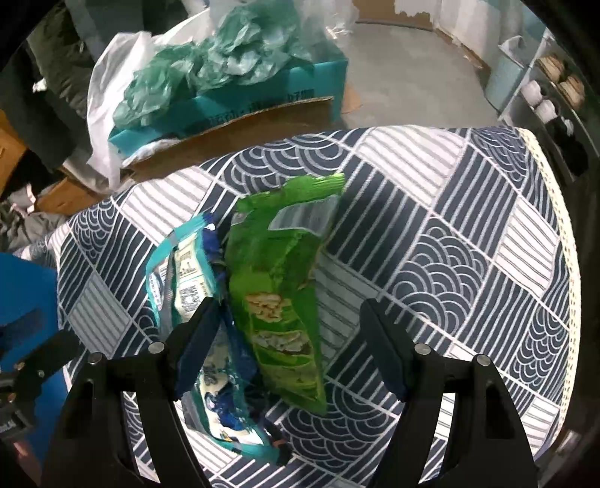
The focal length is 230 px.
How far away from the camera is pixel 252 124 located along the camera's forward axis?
288 millimetres

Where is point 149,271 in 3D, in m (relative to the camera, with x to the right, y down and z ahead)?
(-0.104, 0.021, 0.147)

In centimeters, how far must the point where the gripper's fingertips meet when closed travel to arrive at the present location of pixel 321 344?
4.1

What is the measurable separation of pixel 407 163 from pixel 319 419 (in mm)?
200

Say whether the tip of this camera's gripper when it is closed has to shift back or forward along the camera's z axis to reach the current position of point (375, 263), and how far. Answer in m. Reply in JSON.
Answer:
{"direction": "forward", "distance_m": 0.021}

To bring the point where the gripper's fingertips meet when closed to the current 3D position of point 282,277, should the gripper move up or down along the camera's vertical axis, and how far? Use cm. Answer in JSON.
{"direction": "up", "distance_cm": 2.1}

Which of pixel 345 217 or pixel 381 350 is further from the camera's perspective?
pixel 345 217

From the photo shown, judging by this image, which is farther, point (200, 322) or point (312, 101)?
point (312, 101)

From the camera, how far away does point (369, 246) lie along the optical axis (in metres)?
0.15

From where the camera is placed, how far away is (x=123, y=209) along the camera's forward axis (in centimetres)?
17.0

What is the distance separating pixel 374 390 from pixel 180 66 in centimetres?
34.4

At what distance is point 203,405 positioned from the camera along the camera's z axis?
3.82 inches

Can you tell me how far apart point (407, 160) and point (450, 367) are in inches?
5.63

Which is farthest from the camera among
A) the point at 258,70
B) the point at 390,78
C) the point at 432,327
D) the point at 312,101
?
the point at 390,78

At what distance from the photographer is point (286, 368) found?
10.3 centimetres

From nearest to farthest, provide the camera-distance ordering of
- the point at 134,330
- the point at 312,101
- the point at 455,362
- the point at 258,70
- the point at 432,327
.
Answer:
the point at 455,362 < the point at 432,327 < the point at 134,330 < the point at 258,70 < the point at 312,101

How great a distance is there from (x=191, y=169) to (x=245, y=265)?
4.26 inches

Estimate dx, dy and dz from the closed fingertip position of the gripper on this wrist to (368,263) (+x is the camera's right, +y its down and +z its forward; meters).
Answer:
(0.052, -0.023, 0.022)

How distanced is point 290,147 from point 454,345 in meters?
0.19

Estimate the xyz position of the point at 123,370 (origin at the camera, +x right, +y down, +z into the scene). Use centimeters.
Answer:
(-6.2, 4.7, 5.9)

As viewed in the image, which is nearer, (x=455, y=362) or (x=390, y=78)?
(x=455, y=362)

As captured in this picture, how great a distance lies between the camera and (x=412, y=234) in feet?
0.49

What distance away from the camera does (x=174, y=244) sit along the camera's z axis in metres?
0.14

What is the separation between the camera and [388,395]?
0.13 metres

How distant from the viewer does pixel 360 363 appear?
5.44 inches

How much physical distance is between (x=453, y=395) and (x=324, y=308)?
132 millimetres

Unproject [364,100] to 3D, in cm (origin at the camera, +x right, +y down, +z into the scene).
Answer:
(24.4, -47.1, 63.3)
